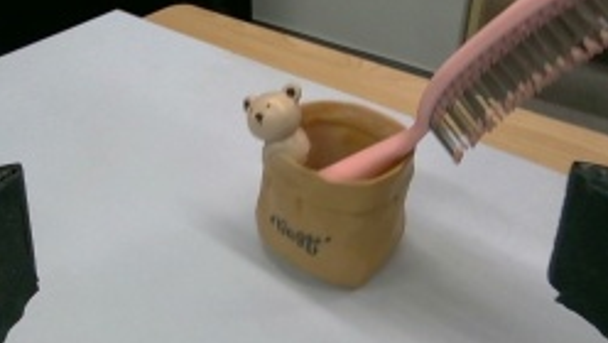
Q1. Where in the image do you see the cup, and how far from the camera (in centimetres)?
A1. (332, 199), 25.8 cm

